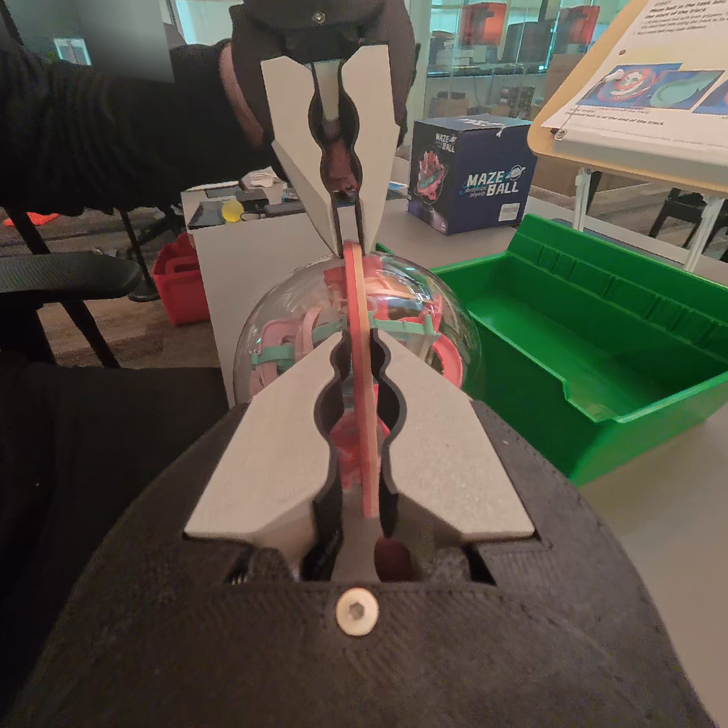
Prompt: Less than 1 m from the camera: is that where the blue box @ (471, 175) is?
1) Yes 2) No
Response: 1

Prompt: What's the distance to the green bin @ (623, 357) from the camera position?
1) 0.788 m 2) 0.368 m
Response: 2

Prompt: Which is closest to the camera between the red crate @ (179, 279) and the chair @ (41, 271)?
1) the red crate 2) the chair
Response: 2

